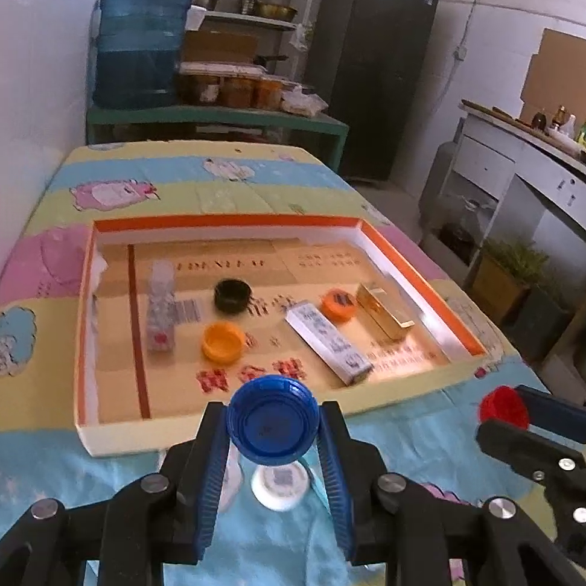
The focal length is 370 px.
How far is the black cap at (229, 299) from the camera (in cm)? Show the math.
Real size ≈ 3.1 cm
Opposite edges: (213, 299), (251, 299)
Size in the image = 251 − 213 = 38 px
Depth = focal length × real size / size in the image = 370 × 3.1 / 38 = 30.2 cm
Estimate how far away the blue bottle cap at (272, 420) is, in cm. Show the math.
Real size ≈ 3.1 cm
Opposite edges: (272, 375), (272, 466)
Size in the image = 466 − 375 = 91 px
Depth = focal length × real size / size in the image = 370 × 3.1 / 91 = 12.6 cm
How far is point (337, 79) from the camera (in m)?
1.754
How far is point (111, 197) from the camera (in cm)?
43.6
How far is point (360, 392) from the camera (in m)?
0.223
